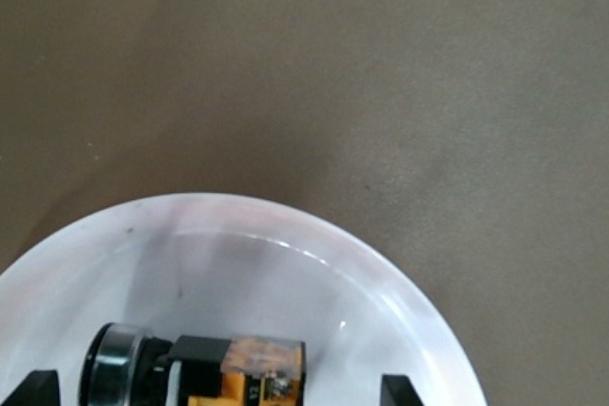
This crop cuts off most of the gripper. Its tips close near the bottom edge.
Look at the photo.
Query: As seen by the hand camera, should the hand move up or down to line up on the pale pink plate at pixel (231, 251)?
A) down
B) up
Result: B
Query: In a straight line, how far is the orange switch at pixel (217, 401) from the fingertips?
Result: 0.010 meters
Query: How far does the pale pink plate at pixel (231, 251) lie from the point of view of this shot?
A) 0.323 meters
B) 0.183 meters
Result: B
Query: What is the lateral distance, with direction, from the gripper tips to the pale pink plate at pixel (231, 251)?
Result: right 0.001 meters
